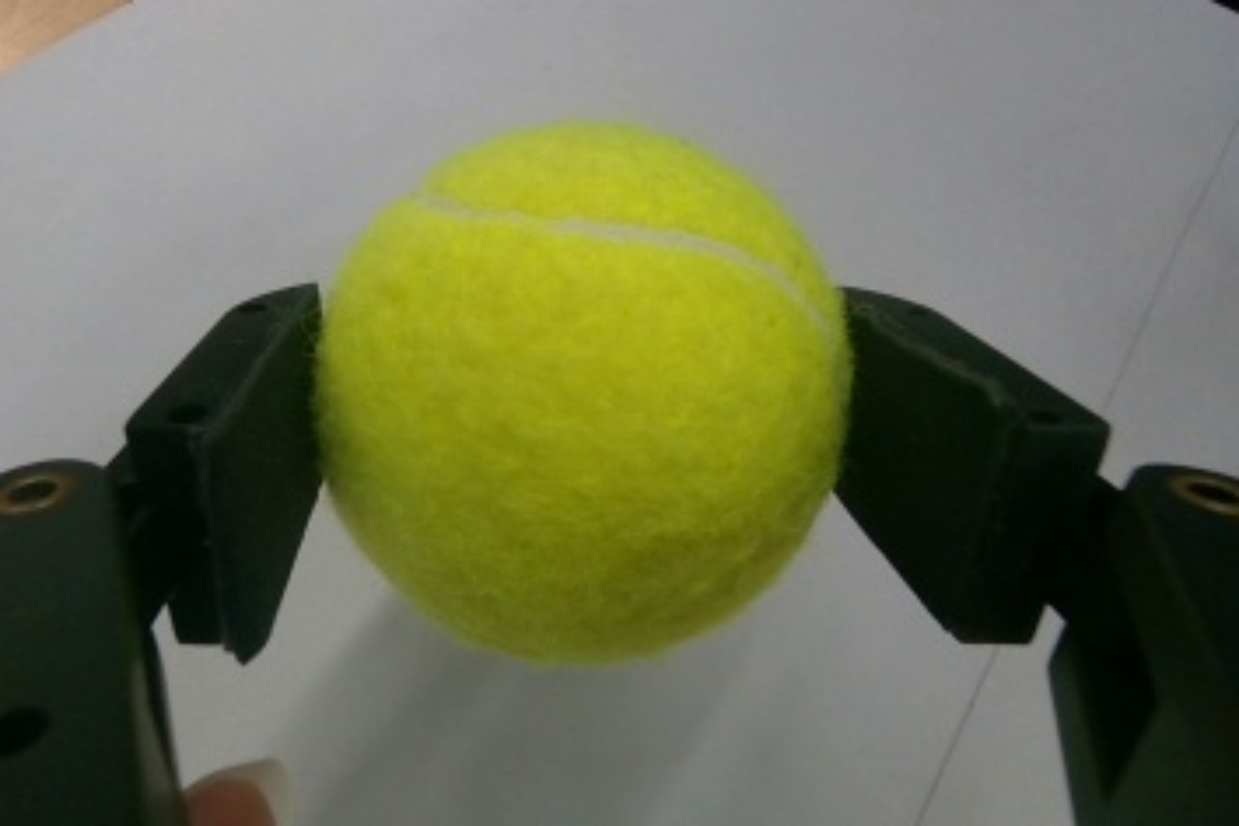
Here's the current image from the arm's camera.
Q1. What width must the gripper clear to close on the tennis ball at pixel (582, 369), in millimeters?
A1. 67 mm

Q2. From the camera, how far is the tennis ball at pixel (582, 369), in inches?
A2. 3.2 in

